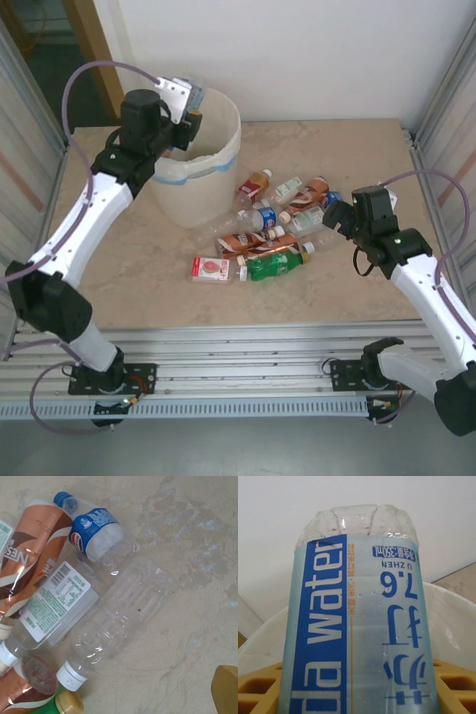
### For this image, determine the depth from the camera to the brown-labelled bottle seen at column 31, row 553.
I'd estimate 23.9 cm.

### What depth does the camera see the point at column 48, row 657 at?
The point at column 48, row 657 sits about 29.6 cm away.

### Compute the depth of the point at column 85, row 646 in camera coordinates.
It's roughly 22.9 cm from the lens.

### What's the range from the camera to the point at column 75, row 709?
Depth: 23.9 cm.

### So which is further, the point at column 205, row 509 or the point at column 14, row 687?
The point at column 205, row 509, it's more distant.

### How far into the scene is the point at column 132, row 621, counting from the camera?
Close to 23.3 cm.

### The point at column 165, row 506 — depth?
It's 31.5 cm away.

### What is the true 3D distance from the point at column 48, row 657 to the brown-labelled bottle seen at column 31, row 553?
Approximately 13.9 cm.

